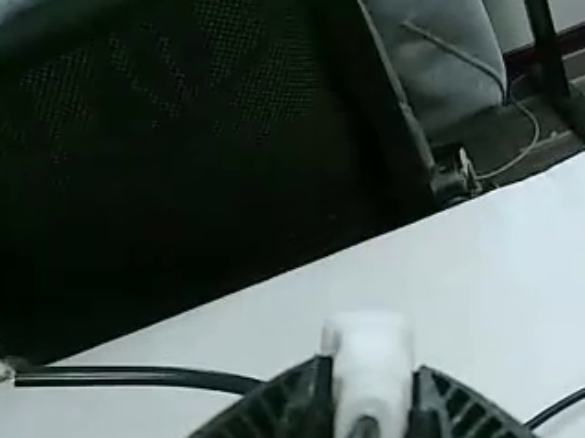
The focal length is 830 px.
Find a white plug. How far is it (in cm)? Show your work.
Position in the image: (371, 350)
Edge pixels: (332, 390), (411, 390)
Span in the image = 411 − 332 = 79 px
Physical span ≈ 1.2 cm
Distance from the camera = focal length × physical span ÷ span in the image = 830 × 1.2 ÷ 79 = 12.6 cm
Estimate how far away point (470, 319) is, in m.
0.399
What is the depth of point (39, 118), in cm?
54.0
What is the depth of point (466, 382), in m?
0.366
